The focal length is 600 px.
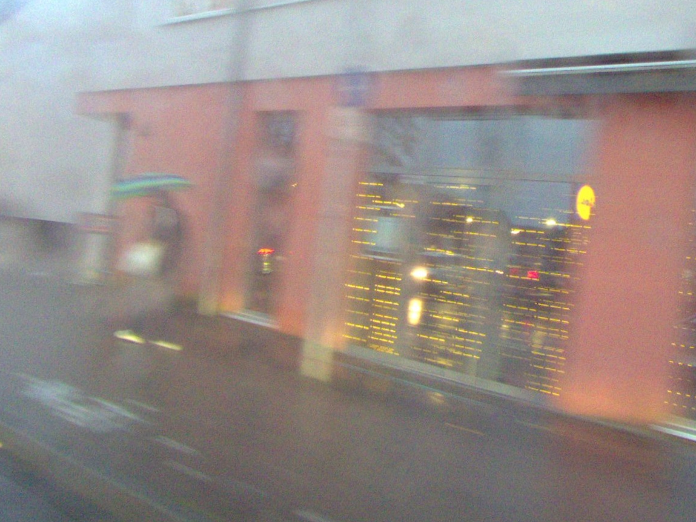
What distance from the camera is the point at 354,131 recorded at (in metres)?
5.89

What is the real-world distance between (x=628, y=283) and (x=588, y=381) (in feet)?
3.18

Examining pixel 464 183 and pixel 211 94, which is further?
pixel 211 94

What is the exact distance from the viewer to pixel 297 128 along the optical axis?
852 cm

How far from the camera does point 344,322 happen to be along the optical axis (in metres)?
7.64

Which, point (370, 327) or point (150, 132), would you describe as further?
point (150, 132)

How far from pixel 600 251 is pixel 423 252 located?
7.13 feet

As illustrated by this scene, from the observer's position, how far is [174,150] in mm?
9973

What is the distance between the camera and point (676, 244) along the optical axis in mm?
5011

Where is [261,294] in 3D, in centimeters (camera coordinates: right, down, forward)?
(-113, 43, 818)

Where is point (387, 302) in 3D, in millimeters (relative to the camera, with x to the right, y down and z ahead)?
(513, 503, 7522)

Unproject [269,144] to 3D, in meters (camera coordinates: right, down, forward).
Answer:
(-1.12, -1.63, 8.83)

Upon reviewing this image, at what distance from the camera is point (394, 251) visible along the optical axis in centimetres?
734

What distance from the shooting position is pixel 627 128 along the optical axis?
211 inches

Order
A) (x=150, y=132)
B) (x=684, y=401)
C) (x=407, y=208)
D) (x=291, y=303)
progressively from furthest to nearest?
1. (x=150, y=132)
2. (x=291, y=303)
3. (x=407, y=208)
4. (x=684, y=401)

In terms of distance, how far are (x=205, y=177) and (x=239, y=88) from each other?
55.8 inches

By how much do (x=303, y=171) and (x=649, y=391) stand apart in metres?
4.96

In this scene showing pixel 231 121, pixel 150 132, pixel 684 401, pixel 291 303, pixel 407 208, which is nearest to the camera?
pixel 684 401

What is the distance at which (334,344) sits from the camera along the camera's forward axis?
757cm

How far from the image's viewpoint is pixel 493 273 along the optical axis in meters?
6.30

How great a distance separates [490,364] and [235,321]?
13.1 feet

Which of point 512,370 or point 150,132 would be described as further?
point 150,132

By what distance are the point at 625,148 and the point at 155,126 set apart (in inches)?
302
